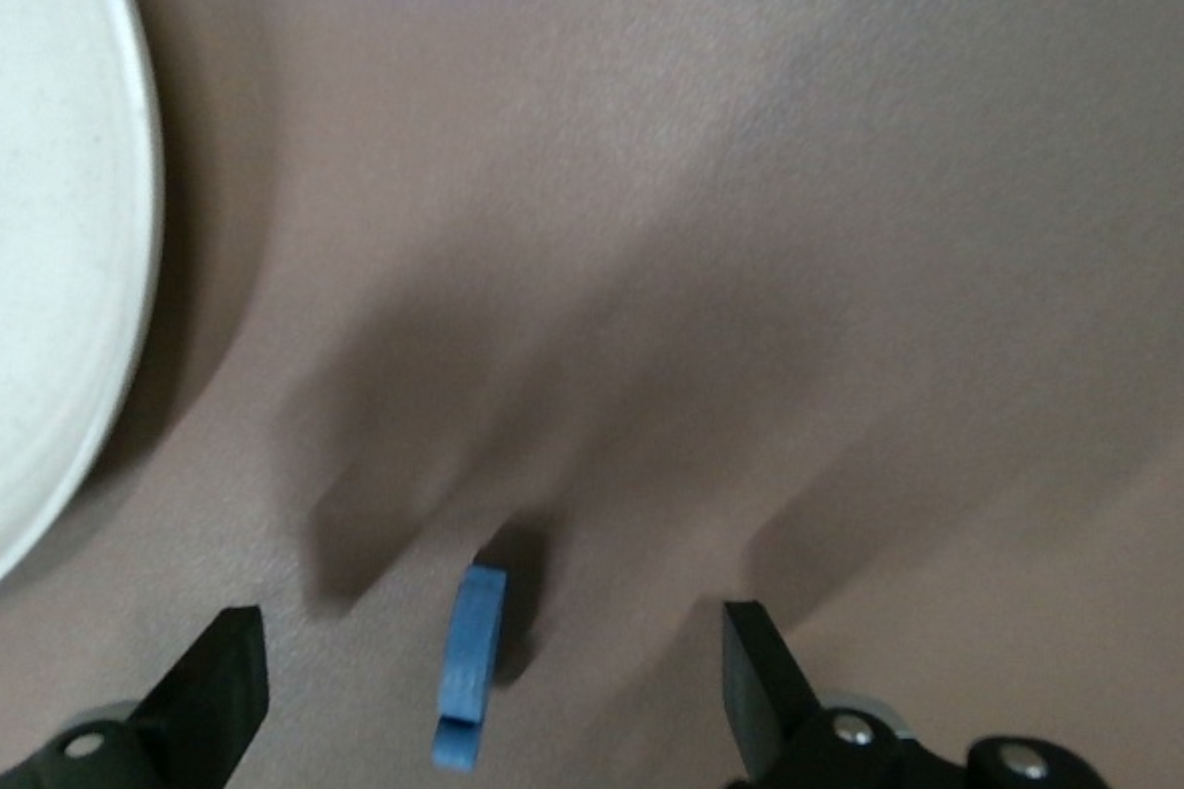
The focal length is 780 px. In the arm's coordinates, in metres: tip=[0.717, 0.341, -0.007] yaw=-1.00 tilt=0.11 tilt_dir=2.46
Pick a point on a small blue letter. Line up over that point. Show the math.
Small blue letter: at (472, 667)
Where the gripper would land: (495, 615)
Error right in the picture: about 0.001 m
Error up in the picture: about 0.003 m
Picture right, in the arm's axes = (cos(yaw), sin(yaw)) = (cos(-1.00), sin(-1.00)) = (0.540, -0.841)
Picture up, in the arm's axes = (-sin(yaw), cos(yaw)) = (0.841, 0.540)
Move = error right * picture right + error up * picture up = 0.001 * (0.540, -0.841) + 0.003 * (0.841, 0.540) = (0.003, 0.001) m
Goal = tip + move = (0.717, 0.341) + (0.003, 0.001) = (0.720, 0.342) m
Length of the move = sqrt(0.003^2 + 0.001^2) = 0.003 m
Already lined up (within 0.02 m)? 0.003 < 0.02, so yes
